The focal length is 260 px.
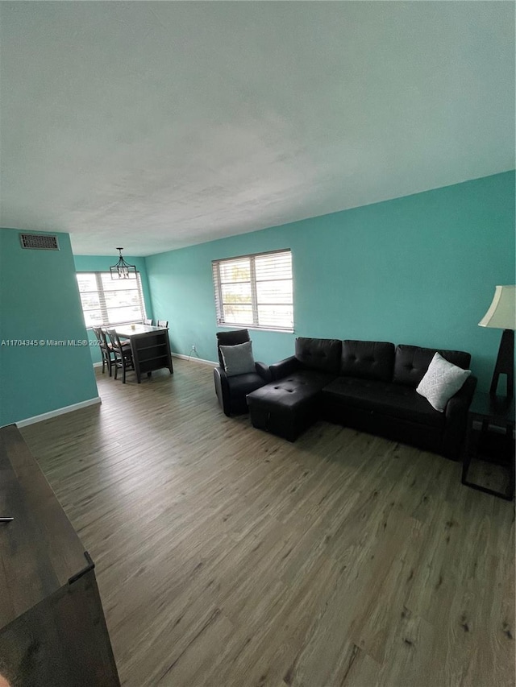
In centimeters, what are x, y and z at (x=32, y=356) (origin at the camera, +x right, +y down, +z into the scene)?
(-310, 18, 363)

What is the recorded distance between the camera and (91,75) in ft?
3.57

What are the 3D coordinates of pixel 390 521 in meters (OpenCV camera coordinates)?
(0.93, 1.25, 1.85)

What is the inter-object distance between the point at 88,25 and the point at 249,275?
4.00 meters

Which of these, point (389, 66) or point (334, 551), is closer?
point (389, 66)

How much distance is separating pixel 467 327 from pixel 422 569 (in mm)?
2316

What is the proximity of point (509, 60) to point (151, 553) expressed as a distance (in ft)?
10.6

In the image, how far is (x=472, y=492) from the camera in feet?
6.71

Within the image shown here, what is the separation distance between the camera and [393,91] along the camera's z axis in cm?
130

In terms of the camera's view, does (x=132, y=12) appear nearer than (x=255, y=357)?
Yes

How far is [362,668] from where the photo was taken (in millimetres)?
1165

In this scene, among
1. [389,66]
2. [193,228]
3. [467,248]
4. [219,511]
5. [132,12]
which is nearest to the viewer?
[132,12]

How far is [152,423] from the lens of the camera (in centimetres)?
350

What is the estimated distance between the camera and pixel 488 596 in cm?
139

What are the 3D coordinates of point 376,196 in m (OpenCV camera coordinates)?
(1.34, -1.67, 2.98)

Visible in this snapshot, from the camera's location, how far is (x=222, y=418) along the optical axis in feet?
11.5

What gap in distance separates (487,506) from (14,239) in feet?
18.4

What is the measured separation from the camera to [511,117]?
1565 millimetres

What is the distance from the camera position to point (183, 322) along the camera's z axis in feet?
21.0

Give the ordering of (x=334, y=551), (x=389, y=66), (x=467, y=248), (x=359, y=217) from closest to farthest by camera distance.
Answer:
1. (x=389, y=66)
2. (x=334, y=551)
3. (x=467, y=248)
4. (x=359, y=217)

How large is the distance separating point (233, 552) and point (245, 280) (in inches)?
162

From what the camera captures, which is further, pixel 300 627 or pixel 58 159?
pixel 58 159

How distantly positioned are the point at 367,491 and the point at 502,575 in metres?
0.81
